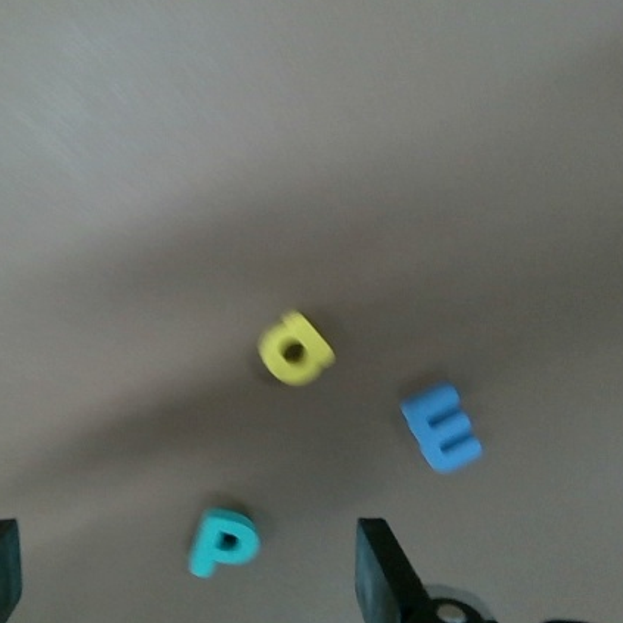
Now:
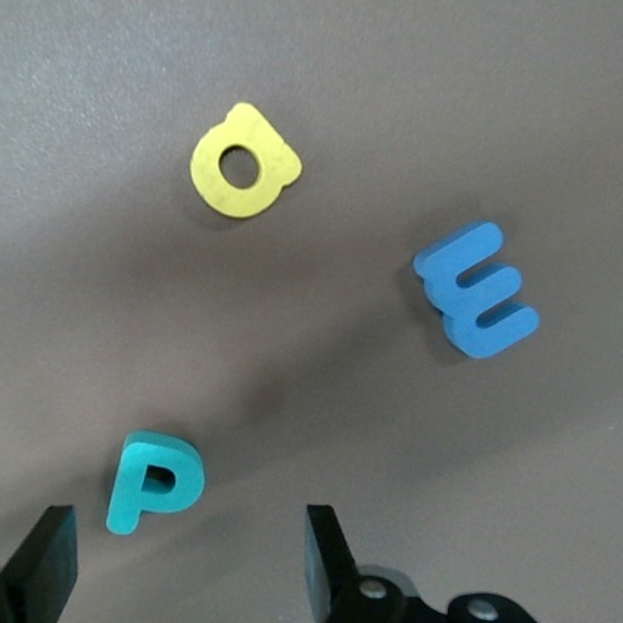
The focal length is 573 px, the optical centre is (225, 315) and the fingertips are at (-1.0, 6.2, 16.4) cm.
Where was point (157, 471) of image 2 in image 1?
[226, 536]
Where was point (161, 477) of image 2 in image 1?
[228, 540]
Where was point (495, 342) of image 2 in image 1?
[452, 462]
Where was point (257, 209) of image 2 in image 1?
[305, 382]
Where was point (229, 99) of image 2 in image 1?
[283, 305]
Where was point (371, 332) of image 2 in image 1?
[372, 449]
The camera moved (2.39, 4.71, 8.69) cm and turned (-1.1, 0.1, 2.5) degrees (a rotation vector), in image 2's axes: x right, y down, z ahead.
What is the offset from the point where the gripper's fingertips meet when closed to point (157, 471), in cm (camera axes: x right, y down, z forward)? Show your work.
In image 1: (226, 536)
Lens distortion: small
Corrected for the turn = (226, 536) rotated by (1.1, -0.1, -2.5) degrees = (234, 523)
Disparity in x = 234 − 157 = 77 px
Pixels from centre = 234 − 225 = 9 px
Depth = (focal length × move right − pixels from centre × move ahead) / disparity = (573 × 2.39 − 9 × 8.69) / 77 = (1369.47 − 78.21) / 77 = 1291.26 / 77 = 16.8 cm
Right of the camera = (x − centre x) × depth / focal length = (157 − 225) × 16.8 / 573 = -2.0 cm
Down from the camera = (y − centre y) × depth / focal length = (471 − 315) × 16.8 / 573 = 4.6 cm
Offset = (right, down, depth) − fingertips = (-2.0, 4.6, 16.8) − (-1.0, 6.2, 16.4) = (-1.0, -1.6, 0.4) cm
Between the fingers? maybe
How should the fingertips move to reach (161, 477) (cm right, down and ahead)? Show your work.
In image 1: (228, 540)
Lens distortion: small
Corrected for the turn = (228, 540) rotated by (1.1, -0.1, -2.5) degrees = (236, 527)
Disparity in x = 236 − 161 = 75 px
Pixels from centre = 236 − 225 = 11 px
Depth = (focal length × move right − pixels from centre × move ahead) / disparity = (573 × 2.39 − 11 × 8.69) / 75 = (1369.47 − 95.59) / 75 = 1273.88 / 75 = 17.0 cm
Right of the camera = (x − centre x) × depth / focal length = (161 − 225) × 17.0 / 573 = -1.9 cm
Down from the camera = (y − centre y) × depth / focal length = (477 − 315) × 17.0 / 573 = 4.8 cm
Offset = (right, down, depth) − fingertips = (-1.9, 4.8, 17.0) − (-1.0, 6.2, 16.4) = (-0.9, -1.4, 0.6) cm
Between the fingers? maybe
